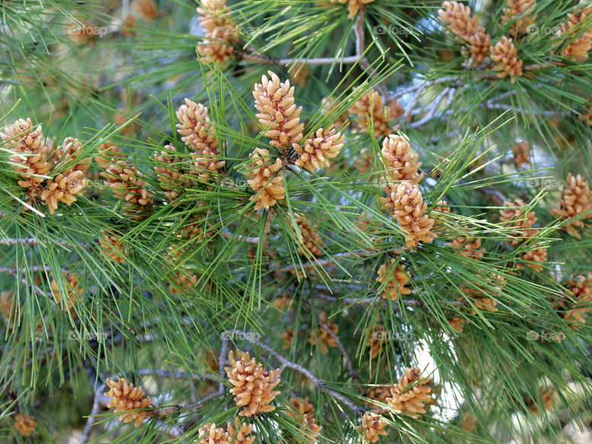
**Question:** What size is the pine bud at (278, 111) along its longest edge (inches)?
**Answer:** The longest visible dimension of the pine bud at (278, 111) is 1.6 inches.

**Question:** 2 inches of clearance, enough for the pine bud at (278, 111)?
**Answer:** Yep.

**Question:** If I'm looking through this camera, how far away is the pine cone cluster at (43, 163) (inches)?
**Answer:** The scene depth at the pine cone cluster at (43, 163) is 15.8 inches.

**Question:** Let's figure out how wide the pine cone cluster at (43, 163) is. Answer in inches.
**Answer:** From the image, the width of the pine cone cluster at (43, 163) is estimated at 1.5 inches.

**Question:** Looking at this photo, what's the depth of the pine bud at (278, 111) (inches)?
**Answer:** The depth of the pine bud at (278, 111) is 15.4 inches.

